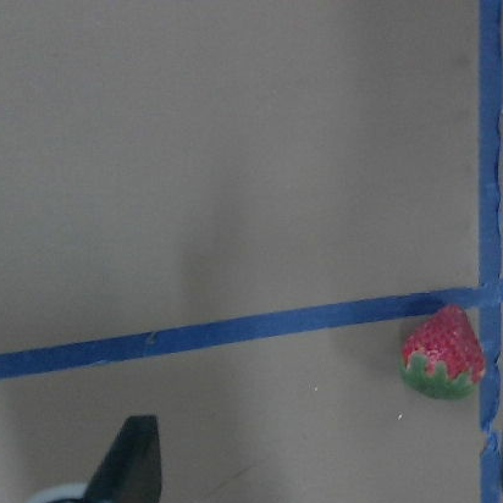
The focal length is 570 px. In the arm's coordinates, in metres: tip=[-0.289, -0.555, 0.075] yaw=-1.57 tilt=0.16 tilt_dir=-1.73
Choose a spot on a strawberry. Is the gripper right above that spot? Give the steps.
Strawberry: pixel (442, 353)
Going straight down, the gripper lands at: (292, 346)
Gap right in the picture ≈ 0.052 m
Gap up in the picture ≈ 0.002 m
Picture right, in the arm's axes = (cos(yaw), sin(yaw)) = (cos(-1.57), sin(-1.57)) = (0.001, -1.000)
Picture up, in the arm's axes = (-sin(yaw), cos(yaw)) = (1.000, 0.001)
Move = gap right × picture right + gap up × picture up = 0.052 × (0.001, -1.000) + 0.002 × (1.000, 0.001) = (0.002, -0.052) m
Target = tip + move = (-0.289, -0.555) + (0.002, -0.052) = (-0.287, -0.607) m
Length of the move = √(0.002² + (-0.052)²) = 0.052 m
Lined up (within 0.02 m)? 0.052 ≥ 0.02, so no
